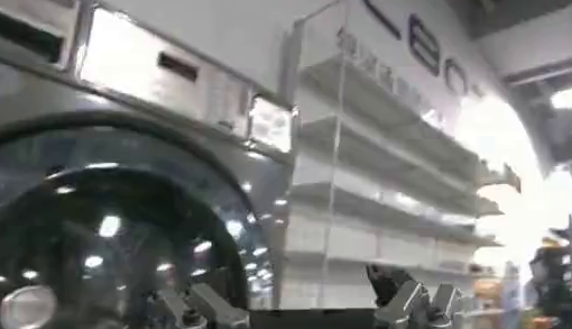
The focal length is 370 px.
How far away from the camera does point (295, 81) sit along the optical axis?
1.824 meters

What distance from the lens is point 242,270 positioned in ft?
2.094

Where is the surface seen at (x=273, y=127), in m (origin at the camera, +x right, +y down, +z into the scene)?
(-0.025, -0.071, 0.722)

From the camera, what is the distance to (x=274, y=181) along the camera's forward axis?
71.0 cm

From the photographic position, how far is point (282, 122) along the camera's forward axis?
74.3 centimetres

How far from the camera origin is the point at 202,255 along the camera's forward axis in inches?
24.33

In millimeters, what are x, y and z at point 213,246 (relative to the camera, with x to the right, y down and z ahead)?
(-125, 142, 625)

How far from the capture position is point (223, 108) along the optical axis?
644 mm

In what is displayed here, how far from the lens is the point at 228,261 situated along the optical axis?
630 millimetres

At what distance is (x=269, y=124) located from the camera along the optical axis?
0.716 metres

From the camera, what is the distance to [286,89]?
5.999 feet
